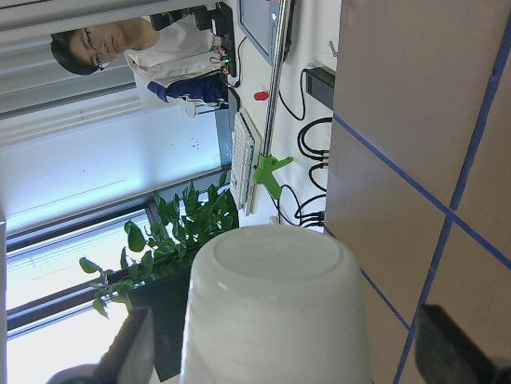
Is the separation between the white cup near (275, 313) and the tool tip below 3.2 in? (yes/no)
yes

